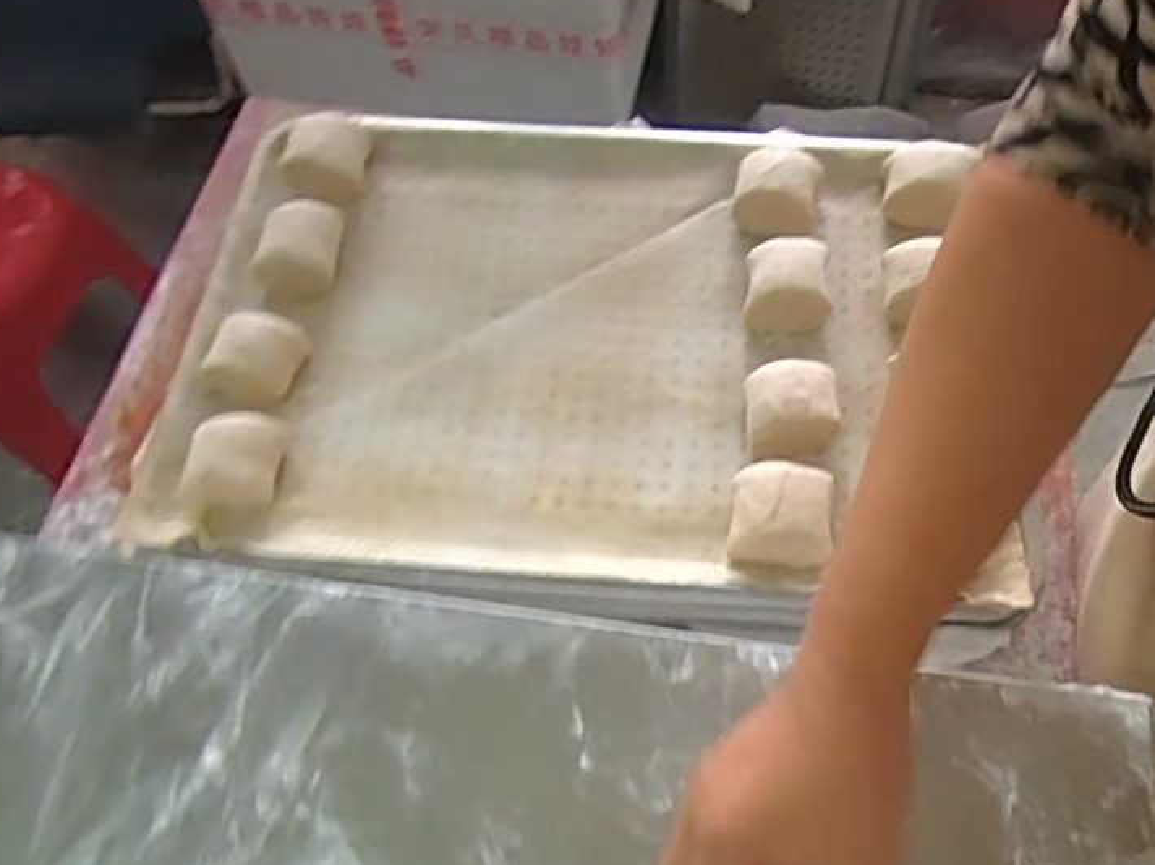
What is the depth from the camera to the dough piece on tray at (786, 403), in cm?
63.0
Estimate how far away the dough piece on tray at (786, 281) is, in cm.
67.6
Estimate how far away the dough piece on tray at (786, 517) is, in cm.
59.3
